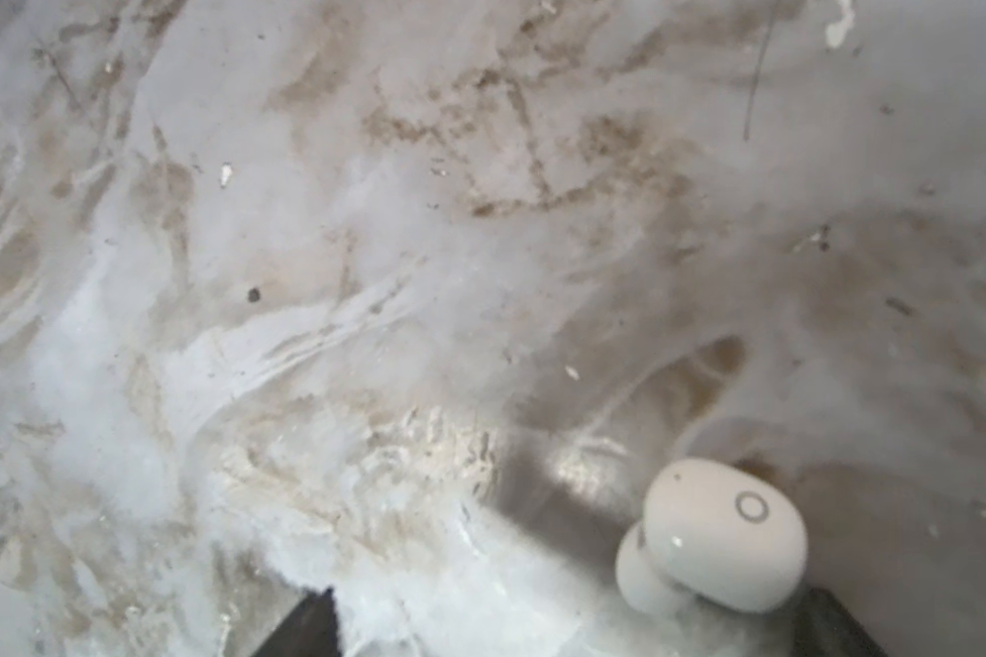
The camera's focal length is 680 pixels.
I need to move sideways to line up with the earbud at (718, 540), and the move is 2 centimeters right.
